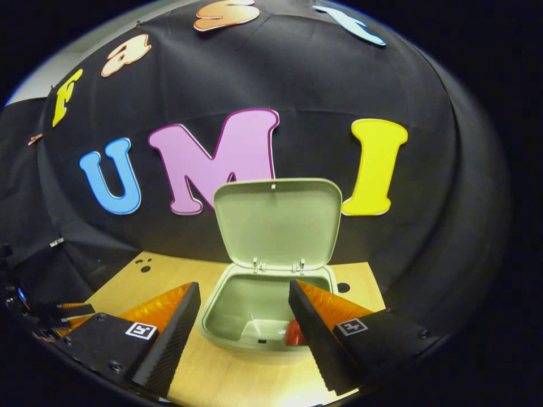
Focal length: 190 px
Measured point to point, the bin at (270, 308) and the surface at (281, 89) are 57.7 cm apart.
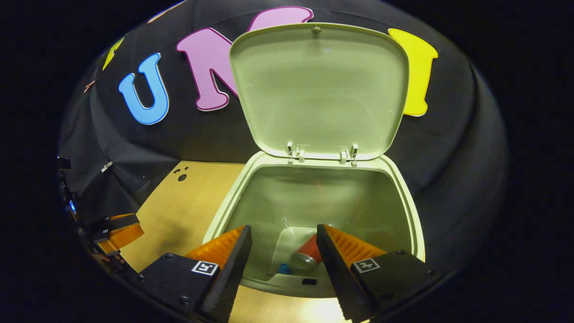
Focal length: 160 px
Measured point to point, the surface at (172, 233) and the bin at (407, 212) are 59.5 cm apart.
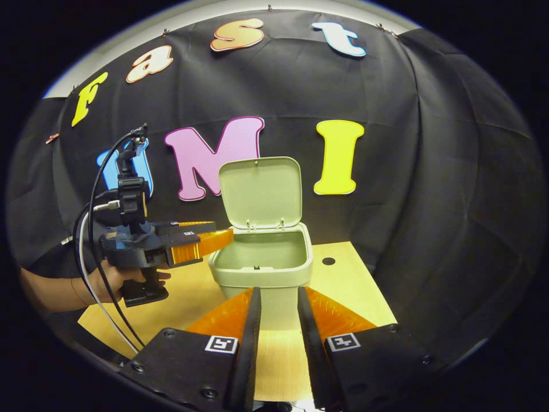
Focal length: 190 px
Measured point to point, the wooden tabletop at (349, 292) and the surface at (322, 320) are 47.8 cm apart.
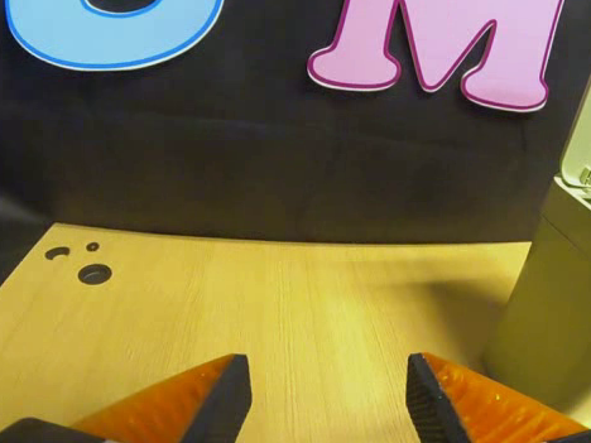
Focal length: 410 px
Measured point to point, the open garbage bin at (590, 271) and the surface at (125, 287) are 55.9 cm apart.
